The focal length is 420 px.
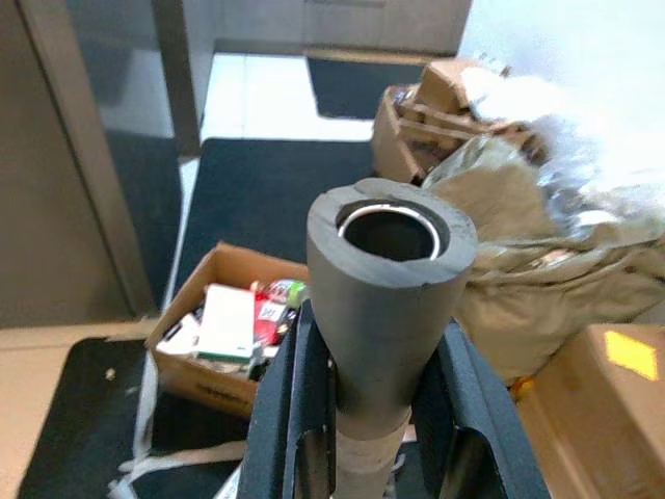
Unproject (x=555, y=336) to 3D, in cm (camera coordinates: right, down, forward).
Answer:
(44.9, 18.0, 83.0)

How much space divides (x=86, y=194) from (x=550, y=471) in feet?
3.52

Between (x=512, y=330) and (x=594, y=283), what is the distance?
0.18m

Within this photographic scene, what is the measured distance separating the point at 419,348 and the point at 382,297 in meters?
0.02

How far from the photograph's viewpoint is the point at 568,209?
2.919 feet

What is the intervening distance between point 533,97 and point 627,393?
0.79 m

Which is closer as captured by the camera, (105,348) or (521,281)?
(521,281)

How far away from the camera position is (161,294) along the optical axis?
3.568 feet

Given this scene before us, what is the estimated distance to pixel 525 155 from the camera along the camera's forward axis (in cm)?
111.5

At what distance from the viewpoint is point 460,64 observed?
4.114 feet

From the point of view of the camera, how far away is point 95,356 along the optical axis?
38.61 inches

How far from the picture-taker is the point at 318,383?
71 mm

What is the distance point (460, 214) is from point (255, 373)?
34.09 inches

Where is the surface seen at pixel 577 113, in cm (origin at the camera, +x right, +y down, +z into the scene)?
(62.8, -34.4, 105.3)

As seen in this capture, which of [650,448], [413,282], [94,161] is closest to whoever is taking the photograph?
[413,282]

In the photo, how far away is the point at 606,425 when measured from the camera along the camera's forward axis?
717mm

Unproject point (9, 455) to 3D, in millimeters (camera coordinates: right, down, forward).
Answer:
(-637, 409, 809)

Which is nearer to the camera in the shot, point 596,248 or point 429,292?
point 429,292

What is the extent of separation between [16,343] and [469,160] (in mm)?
1144

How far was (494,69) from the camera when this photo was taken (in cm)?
129.9

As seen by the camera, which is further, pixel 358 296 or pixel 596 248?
pixel 596 248

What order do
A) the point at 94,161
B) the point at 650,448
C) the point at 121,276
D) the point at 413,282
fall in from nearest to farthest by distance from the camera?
the point at 413,282 → the point at 650,448 → the point at 94,161 → the point at 121,276

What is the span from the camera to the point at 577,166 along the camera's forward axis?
3.066 ft
